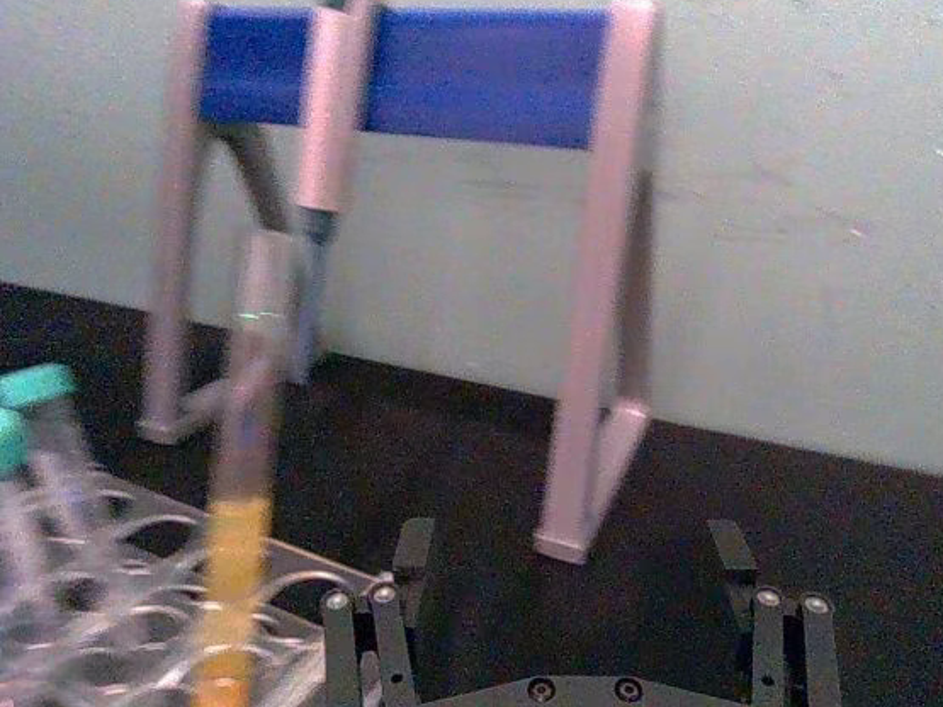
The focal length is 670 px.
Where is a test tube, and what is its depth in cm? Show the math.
Position in the image: (240, 505)
Edge pixels: (213, 477), (270, 483)
Size in the image = √((270 - 213)² + (483 - 477)²) = 57 px
Real size ≈ 1.9 cm
Depth = focal length · real size / size in the image = 670 · 1.9 / 57 = 22.3 cm
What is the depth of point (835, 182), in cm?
40.8
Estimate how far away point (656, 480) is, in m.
0.419
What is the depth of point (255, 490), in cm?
23.4
